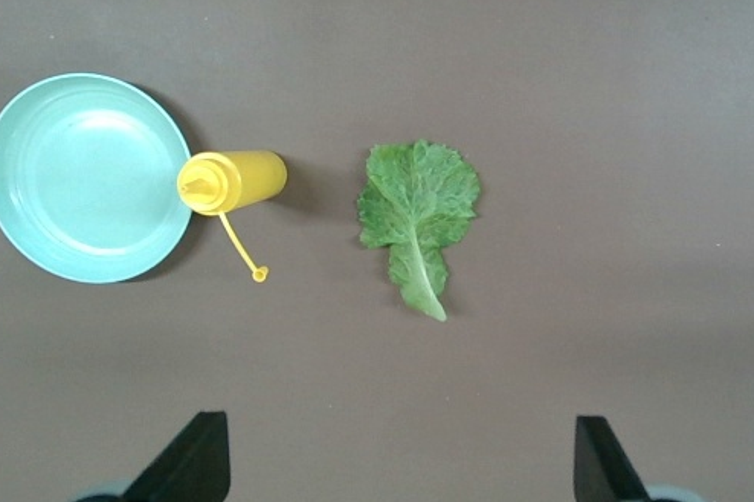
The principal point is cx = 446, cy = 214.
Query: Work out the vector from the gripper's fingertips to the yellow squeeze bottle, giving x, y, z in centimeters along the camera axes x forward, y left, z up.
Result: (26.5, 15.4, 8.3)
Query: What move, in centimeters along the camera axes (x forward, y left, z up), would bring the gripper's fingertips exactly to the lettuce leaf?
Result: (39.9, 1.4, 8.1)
